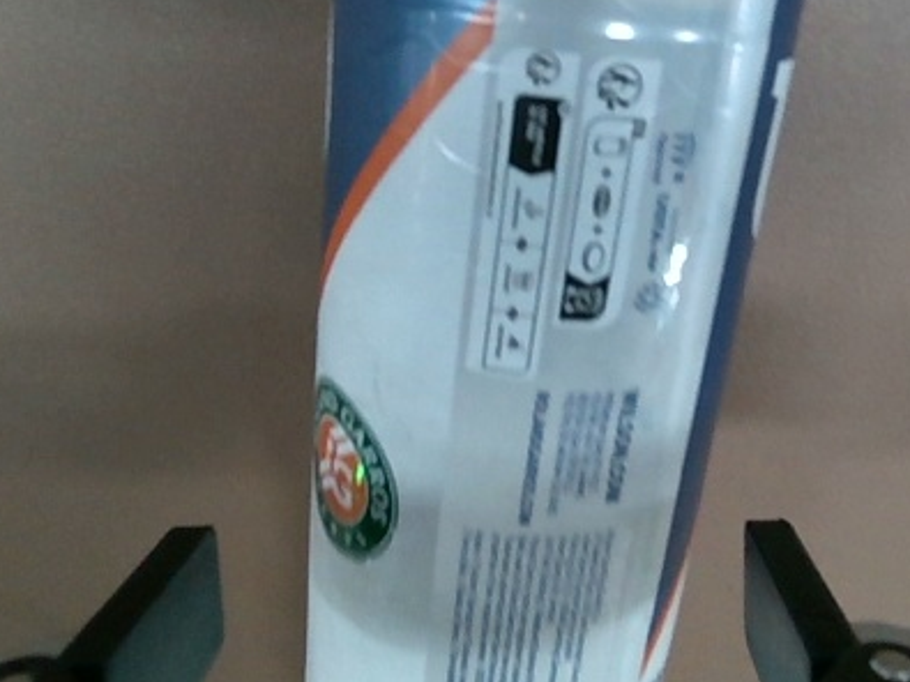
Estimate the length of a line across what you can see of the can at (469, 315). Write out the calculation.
Real span ≈ 6.5 cm
Opposite edges: (320, 310), (732, 325)
Apparent span = √((732 − 320)² + (325 − 310)²) = 412 px
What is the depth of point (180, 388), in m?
0.21
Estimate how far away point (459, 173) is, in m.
0.12
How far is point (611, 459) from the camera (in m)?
0.13
